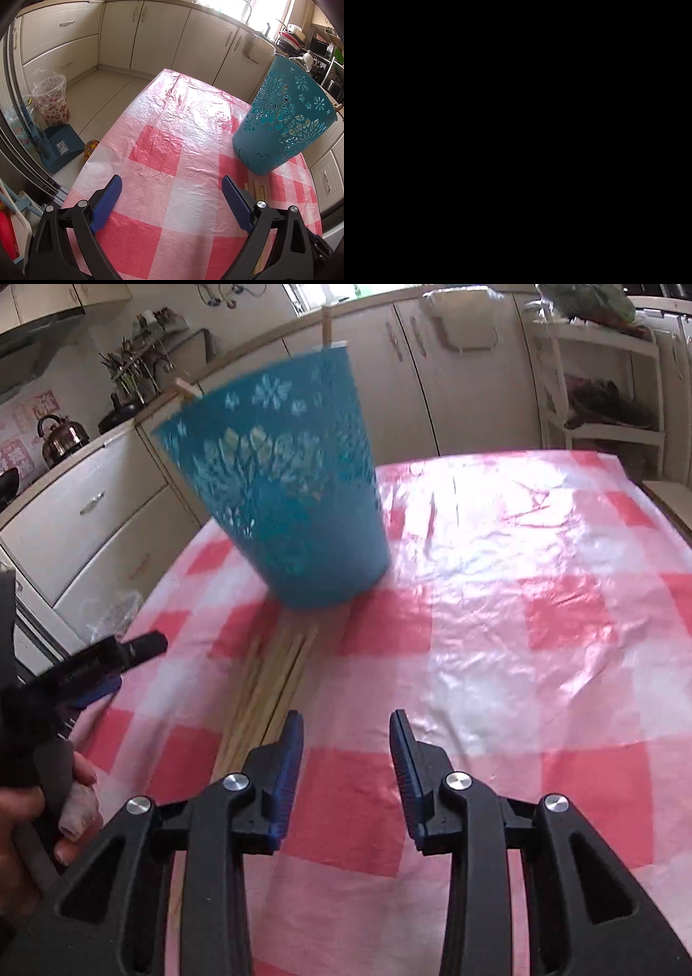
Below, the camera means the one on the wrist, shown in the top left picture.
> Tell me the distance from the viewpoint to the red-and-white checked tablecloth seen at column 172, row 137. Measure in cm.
About 17.2 centimeters
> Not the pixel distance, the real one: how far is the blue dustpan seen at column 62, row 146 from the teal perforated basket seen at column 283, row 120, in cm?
About 79.1 centimeters
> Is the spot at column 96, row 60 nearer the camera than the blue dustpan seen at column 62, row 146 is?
No
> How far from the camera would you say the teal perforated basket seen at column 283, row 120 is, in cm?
About 11.0 centimeters
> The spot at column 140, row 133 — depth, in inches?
About 6.3 inches
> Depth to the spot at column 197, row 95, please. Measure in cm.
About 26.3 centimeters
